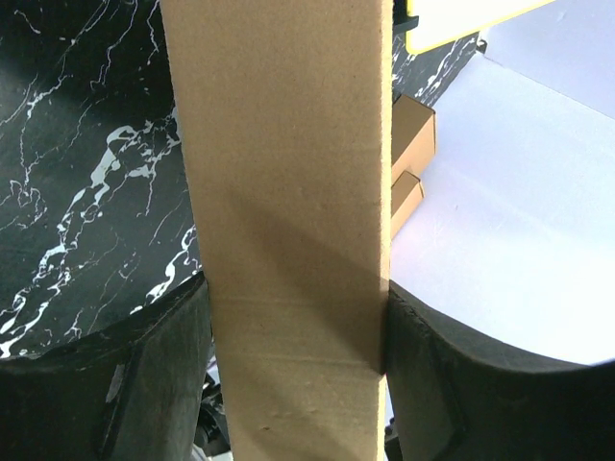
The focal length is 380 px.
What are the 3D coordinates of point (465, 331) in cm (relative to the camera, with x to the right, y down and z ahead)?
(3.8, 2.3, 8.7)

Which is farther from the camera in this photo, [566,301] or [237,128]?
[566,301]

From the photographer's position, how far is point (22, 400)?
0.159ft

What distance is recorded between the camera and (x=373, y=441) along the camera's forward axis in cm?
13.6

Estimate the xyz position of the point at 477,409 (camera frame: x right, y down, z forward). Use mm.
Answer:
(30, 30, 63)

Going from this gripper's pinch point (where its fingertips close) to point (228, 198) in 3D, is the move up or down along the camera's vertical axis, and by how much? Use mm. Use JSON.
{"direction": "up", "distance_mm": 30}

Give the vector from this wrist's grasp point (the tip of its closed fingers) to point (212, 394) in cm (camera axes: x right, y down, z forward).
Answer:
(-10.1, 17.1, 29.2)

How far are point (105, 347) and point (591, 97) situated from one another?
0.89 m

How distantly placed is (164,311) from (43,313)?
275 millimetres

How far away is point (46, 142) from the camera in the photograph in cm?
22.5

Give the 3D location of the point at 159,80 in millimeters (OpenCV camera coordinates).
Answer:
(-97, -105, 256)

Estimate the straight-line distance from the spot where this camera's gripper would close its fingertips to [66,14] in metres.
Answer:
0.18

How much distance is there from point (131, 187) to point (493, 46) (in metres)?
0.77

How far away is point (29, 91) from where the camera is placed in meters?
0.20

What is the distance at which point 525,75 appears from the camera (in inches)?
29.80

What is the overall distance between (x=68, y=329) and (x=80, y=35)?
25.7 cm

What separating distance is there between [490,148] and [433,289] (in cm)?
30.6

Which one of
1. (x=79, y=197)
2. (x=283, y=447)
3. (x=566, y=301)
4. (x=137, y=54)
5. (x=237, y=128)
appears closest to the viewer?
(x=237, y=128)

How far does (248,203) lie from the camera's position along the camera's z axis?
11.6 centimetres

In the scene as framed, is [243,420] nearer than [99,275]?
Yes

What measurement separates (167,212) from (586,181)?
29.40 inches

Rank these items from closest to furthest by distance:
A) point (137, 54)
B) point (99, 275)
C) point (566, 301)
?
point (137, 54), point (99, 275), point (566, 301)

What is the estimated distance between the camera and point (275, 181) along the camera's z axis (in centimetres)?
11.3

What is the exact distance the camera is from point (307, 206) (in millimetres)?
114

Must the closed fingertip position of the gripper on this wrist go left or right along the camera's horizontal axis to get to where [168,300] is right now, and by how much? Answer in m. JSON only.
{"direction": "left", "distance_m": 0.036}

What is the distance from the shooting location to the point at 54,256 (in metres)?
0.28
